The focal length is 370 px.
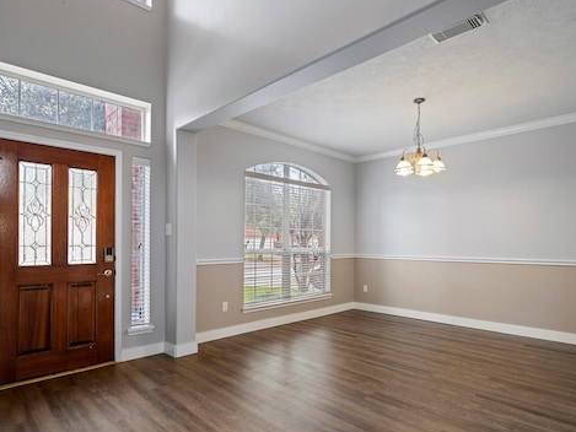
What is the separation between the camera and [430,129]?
5.24 m

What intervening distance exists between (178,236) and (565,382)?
159 inches

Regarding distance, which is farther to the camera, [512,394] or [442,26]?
[512,394]

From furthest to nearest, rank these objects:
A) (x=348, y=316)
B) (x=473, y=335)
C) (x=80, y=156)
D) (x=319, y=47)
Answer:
(x=348, y=316) > (x=473, y=335) > (x=80, y=156) > (x=319, y=47)

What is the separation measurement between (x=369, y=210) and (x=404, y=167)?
2666 millimetres

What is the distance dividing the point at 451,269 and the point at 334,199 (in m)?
2.24

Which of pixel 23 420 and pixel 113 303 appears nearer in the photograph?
pixel 23 420

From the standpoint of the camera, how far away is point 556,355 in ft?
13.0

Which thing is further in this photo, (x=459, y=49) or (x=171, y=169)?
(x=171, y=169)

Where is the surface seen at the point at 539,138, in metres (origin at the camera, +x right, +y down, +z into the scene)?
(3.35, -1.03, 4.81)

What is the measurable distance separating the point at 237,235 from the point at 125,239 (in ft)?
4.94

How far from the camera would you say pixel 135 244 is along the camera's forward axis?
4.05 meters

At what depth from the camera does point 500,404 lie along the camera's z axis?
2.79 meters

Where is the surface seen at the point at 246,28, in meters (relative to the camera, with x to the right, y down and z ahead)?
(-0.35, -1.60, 3.26)

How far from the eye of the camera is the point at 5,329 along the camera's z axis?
3.24 m

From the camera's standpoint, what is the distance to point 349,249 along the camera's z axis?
676 cm

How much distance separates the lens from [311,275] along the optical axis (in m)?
6.10

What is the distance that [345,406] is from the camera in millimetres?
2788

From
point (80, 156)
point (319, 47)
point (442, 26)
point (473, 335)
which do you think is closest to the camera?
point (442, 26)

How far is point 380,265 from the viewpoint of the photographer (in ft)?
21.2

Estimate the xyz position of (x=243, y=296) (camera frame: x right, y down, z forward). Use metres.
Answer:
(-0.60, 1.11, 5.07)

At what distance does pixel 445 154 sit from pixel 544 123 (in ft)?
4.47

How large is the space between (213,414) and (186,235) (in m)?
1.99
